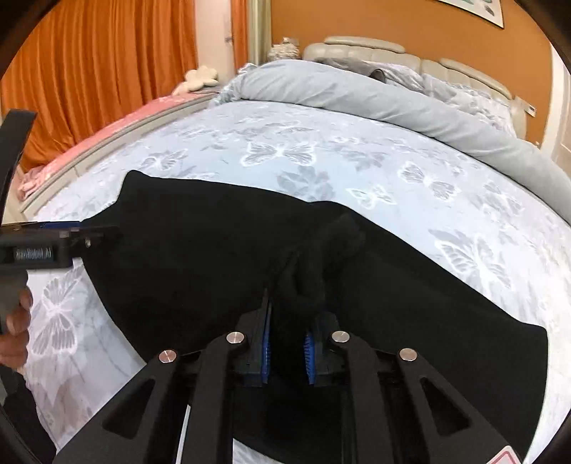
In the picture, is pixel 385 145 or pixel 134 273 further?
pixel 385 145

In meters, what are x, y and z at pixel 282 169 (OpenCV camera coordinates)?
(-0.007, -0.119, 0.362)

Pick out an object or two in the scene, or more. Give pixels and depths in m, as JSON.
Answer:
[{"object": "cloth", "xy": [190, 250], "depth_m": 0.197}, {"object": "grey duvet", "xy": [357, 93], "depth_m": 0.671}]

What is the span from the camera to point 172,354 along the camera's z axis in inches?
2.47

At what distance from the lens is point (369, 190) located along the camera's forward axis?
1.034ft

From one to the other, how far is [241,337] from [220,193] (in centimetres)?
21.0

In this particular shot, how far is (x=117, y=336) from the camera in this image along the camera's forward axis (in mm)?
152

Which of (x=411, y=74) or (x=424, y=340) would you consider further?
(x=411, y=74)

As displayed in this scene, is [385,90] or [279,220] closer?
[279,220]

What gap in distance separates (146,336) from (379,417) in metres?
0.173

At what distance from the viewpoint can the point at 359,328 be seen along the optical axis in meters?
0.139

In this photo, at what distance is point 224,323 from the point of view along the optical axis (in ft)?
0.488

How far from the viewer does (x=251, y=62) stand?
4.877ft

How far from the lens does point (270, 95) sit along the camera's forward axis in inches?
32.84

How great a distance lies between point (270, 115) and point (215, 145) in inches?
11.68

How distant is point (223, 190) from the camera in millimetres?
256

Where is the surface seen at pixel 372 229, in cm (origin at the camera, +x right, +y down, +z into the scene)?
(8.4, -1.0, 20.7)
